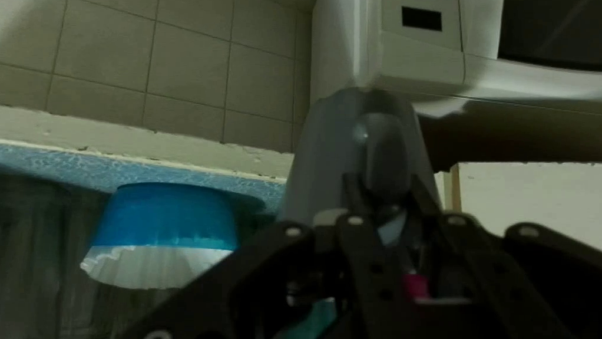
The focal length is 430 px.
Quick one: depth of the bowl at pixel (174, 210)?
32.2 centimeters
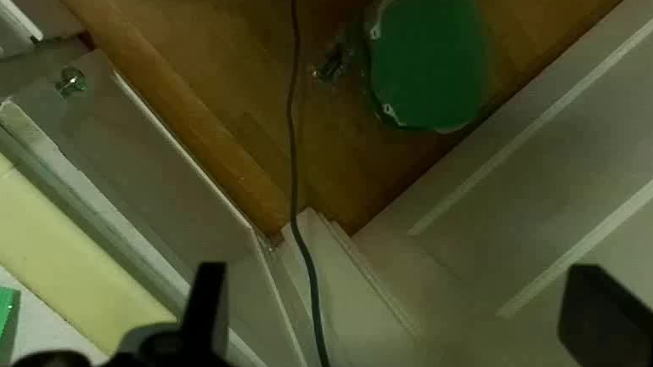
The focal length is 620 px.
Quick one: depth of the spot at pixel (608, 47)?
113.2 centimeters
